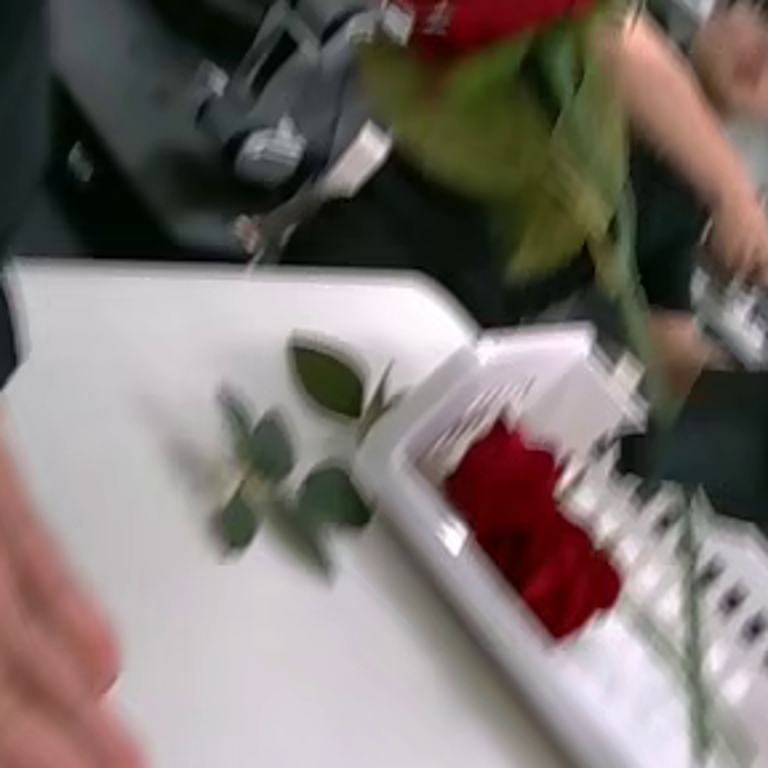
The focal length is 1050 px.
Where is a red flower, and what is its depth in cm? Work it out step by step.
Position in the image: (510, 497)
Edge pixels: (478, 444), (596, 615)
Size in pixels = sqrt((596 - 478)^2 + (615 - 444)^2) = 208 px
True size ≈ 13.1 cm
Depth = focal length * true size / size in pixels = 1050 * 13.1 / 208 = 66.1 cm
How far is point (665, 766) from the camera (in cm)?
66.5
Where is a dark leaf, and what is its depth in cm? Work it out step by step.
Position in the image: (337, 382)
Edge pixels: (293, 361), (364, 397)
Size in pixels = sqrt((364 - 293)^2 + (397 - 361)^2) = 80 px
True size ≈ 5.4 cm
Depth = focal length * true size / size in pixels = 1050 * 5.4 / 80 = 70.9 cm
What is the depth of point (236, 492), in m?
0.555
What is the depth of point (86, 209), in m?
2.166
